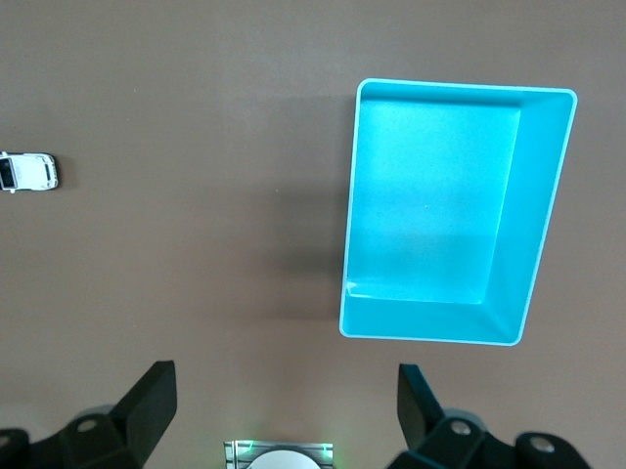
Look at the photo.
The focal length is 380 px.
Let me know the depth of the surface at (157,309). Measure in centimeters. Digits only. 60.6
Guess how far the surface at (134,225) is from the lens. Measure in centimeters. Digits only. 56.8
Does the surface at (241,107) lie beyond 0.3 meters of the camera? yes
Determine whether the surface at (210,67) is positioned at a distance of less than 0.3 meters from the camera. no
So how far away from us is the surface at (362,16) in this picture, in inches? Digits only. 18.9
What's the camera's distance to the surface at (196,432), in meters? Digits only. 0.674
